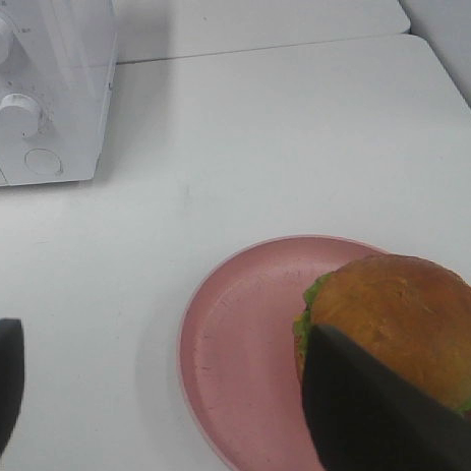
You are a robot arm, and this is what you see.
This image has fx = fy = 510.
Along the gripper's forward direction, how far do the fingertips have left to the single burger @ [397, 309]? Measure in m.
about 0.146 m

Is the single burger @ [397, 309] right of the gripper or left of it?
right

